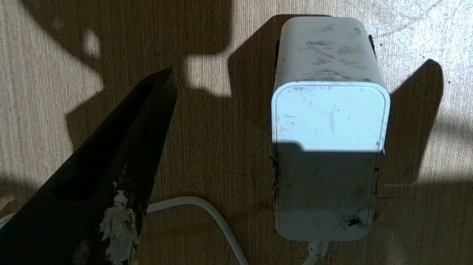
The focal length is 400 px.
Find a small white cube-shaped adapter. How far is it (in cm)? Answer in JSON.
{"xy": [327, 133], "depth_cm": 9.5}
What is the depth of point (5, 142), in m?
0.153
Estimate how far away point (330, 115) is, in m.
0.093
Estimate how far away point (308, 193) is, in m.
0.104
